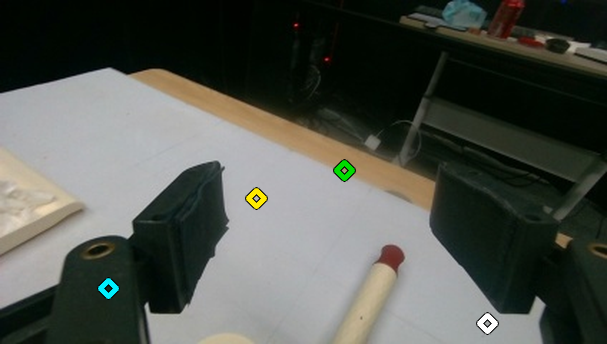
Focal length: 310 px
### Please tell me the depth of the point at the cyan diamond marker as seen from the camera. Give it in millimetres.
53 millimeters.

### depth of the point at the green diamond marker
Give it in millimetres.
438 millimeters.

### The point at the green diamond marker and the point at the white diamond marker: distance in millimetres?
241 millimeters.

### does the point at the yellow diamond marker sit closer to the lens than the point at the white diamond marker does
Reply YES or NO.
NO.

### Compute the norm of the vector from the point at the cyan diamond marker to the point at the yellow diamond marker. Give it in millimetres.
291 millimeters.

